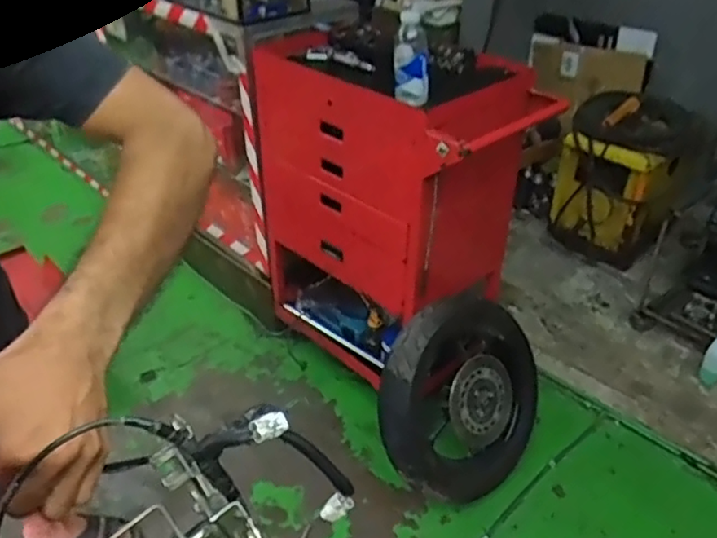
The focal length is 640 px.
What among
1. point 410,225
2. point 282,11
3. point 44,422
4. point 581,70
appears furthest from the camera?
point 581,70

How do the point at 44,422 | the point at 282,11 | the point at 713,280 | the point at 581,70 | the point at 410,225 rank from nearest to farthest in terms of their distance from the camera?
the point at 44,422, the point at 410,225, the point at 282,11, the point at 713,280, the point at 581,70

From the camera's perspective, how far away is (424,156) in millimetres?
1294

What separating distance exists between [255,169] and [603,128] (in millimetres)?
1012

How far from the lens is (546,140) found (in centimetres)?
221.3

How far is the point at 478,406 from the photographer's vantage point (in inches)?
61.43

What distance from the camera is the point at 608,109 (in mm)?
1983

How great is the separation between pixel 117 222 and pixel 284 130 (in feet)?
3.863

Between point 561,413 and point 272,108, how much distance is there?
1.154m

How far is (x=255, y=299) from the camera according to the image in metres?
2.078

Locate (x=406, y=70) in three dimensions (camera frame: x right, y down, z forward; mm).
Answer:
(99, -404, 1300)

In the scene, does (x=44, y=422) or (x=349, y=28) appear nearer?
(x=44, y=422)

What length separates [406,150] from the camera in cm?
132.0

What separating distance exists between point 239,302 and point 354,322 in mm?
442

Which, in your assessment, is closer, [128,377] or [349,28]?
[349,28]

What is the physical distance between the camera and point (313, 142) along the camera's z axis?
5.119 ft

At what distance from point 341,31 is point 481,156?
20.97 inches

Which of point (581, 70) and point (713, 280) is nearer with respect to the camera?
point (713, 280)

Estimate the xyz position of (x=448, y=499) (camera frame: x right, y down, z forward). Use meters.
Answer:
(0.219, 0.560, 1.554)

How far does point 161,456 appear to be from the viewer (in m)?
0.386

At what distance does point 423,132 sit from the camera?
4.171 ft

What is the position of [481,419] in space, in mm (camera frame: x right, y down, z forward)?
(302, 370, 1571)

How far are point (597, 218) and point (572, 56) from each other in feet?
1.838
